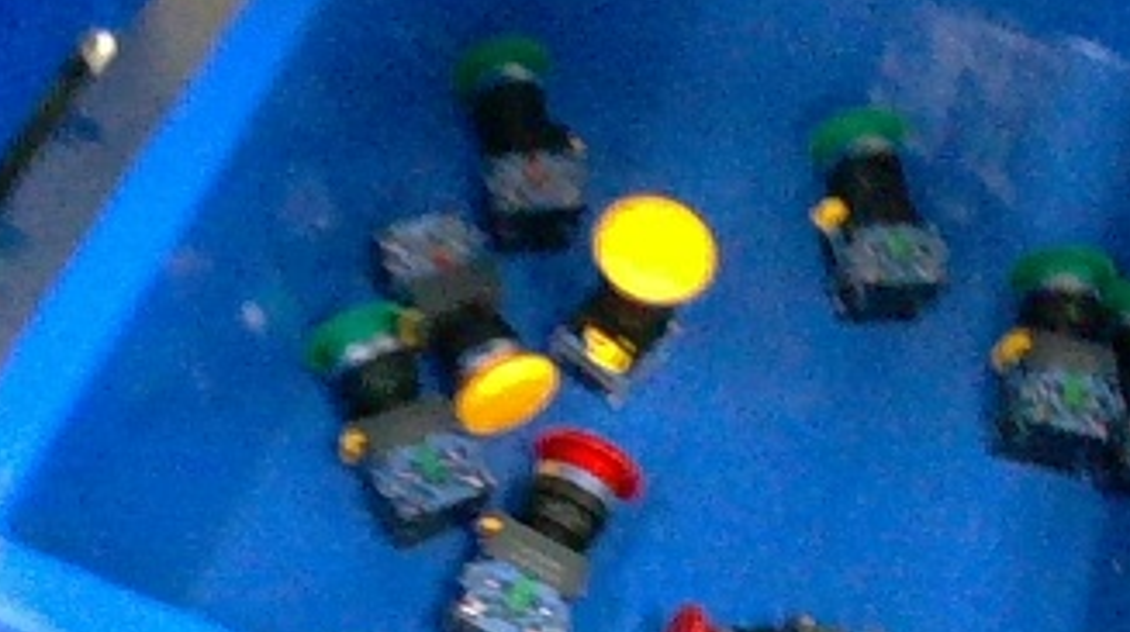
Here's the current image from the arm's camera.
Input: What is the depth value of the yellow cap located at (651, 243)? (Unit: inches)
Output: The estimated depth of the yellow cap located at (651, 243) from the camera is 16.9 in.
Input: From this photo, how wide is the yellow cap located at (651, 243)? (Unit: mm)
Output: The real-world width of the yellow cap located at (651, 243) is close to 39 mm.
